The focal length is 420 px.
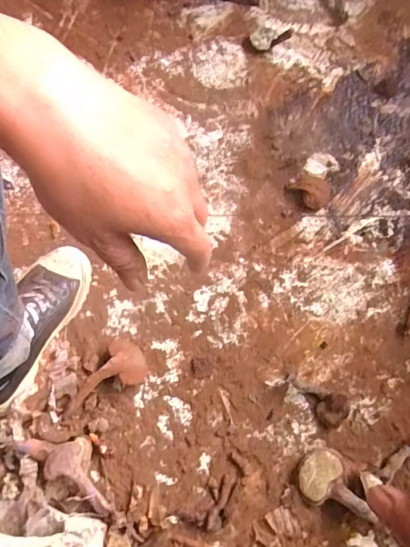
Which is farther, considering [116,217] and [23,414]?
[23,414]

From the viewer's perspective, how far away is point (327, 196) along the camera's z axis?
2.046ft

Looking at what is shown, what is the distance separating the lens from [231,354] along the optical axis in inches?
22.51

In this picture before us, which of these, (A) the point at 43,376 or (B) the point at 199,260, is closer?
(B) the point at 199,260

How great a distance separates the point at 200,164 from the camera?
639 mm

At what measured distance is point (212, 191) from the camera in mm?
634

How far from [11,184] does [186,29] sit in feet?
1.28

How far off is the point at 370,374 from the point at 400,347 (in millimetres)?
55

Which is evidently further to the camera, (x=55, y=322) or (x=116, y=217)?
(x=55, y=322)

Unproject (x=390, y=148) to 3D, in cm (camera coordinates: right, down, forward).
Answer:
(28.2, -19.0, 64.2)

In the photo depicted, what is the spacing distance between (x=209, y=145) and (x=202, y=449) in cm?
43.8

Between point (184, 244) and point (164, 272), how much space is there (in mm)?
379

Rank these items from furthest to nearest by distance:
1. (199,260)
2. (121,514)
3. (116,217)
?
(121,514) > (199,260) > (116,217)

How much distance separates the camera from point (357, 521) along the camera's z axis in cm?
51.3

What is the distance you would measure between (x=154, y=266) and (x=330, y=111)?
0.37 m

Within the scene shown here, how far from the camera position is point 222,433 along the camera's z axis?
1.785 feet

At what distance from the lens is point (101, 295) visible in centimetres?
59.8

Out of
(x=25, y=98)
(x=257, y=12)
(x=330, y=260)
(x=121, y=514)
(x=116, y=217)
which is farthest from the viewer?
(x=257, y=12)

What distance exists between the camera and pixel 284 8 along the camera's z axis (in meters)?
0.72

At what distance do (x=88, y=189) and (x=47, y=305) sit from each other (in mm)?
393

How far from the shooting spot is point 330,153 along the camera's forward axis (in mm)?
644

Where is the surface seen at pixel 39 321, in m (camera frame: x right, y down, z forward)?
(-0.205, 0.059, 0.521)

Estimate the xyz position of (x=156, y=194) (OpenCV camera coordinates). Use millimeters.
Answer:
(-23, -37, 198)
